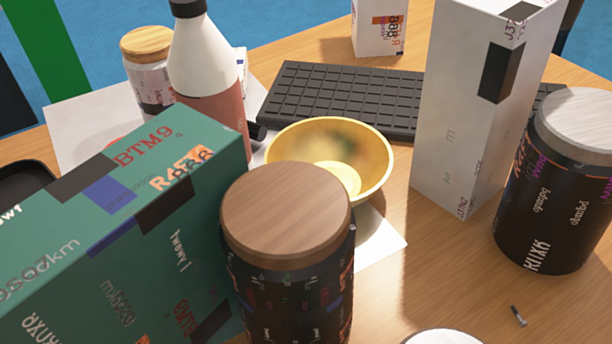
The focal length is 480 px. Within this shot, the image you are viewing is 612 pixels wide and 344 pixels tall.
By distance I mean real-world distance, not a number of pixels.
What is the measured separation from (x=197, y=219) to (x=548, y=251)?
0.277 metres

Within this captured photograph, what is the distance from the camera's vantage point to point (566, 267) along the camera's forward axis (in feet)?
1.301

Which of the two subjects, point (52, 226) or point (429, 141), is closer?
point (52, 226)

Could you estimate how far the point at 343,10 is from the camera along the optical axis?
2590 mm

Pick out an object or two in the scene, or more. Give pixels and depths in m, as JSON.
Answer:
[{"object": "bolt", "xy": [518, 317], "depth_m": 0.381}, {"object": "jar", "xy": [290, 253], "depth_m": 0.269}, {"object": "bowl", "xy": [337, 152], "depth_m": 0.520}]

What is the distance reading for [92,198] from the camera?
272 millimetres

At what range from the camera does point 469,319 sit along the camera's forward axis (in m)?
0.387

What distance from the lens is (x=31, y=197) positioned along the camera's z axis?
0.275 meters

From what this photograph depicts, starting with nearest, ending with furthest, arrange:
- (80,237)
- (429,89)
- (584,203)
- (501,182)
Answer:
(80,237) → (584,203) → (429,89) → (501,182)

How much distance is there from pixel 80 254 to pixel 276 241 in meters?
0.102

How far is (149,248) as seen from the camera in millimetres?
282

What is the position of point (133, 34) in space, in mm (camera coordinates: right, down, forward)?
(-184, -147, 514)

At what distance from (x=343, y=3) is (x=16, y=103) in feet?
5.512

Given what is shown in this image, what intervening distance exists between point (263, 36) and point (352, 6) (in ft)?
6.018

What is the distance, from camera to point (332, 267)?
0.937ft

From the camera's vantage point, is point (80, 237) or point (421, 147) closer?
point (80, 237)

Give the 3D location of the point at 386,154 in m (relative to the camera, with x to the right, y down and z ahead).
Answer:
(0.080, -0.017, 0.474)

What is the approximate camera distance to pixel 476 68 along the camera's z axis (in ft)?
1.181
